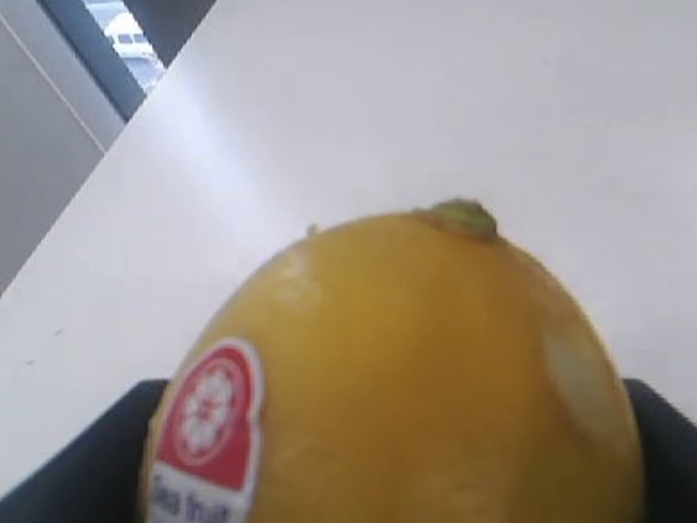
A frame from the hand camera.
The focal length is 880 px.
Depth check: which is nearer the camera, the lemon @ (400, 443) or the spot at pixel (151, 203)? lemon @ (400, 443)
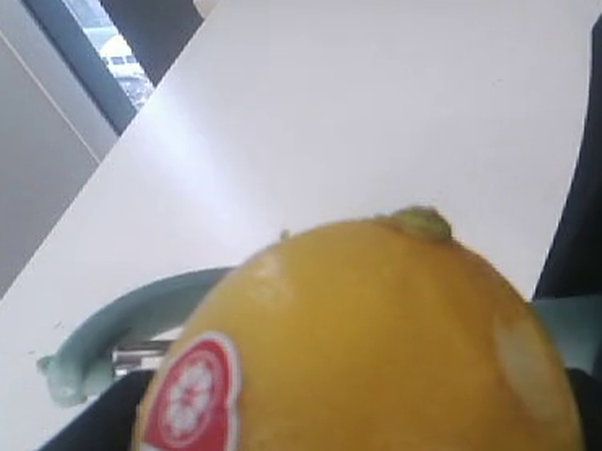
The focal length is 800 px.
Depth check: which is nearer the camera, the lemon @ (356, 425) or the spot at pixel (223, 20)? lemon @ (356, 425)
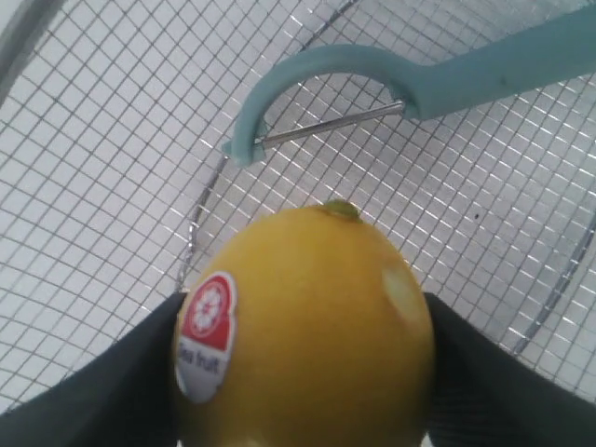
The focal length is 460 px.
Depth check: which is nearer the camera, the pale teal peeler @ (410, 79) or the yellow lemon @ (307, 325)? yellow lemon
